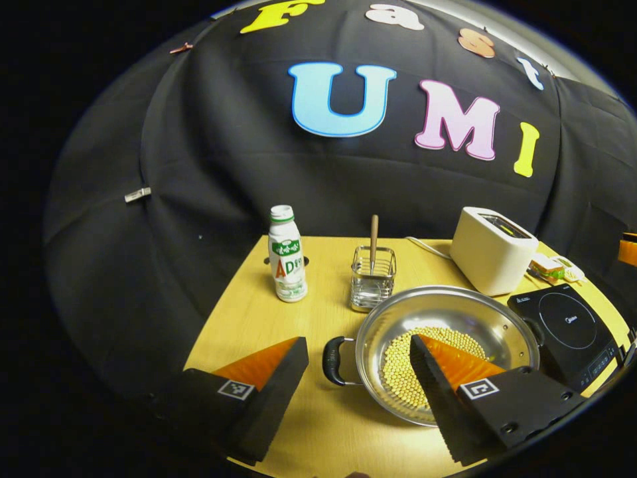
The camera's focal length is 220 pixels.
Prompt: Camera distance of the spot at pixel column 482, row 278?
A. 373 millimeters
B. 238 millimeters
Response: A.

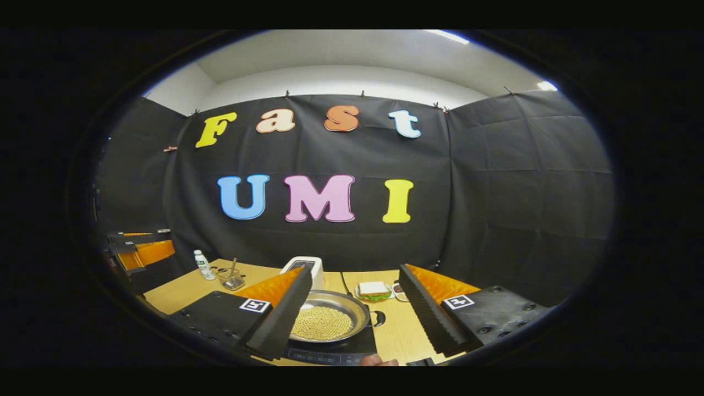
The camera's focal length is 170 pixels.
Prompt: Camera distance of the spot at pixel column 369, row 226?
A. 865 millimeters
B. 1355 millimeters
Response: A.

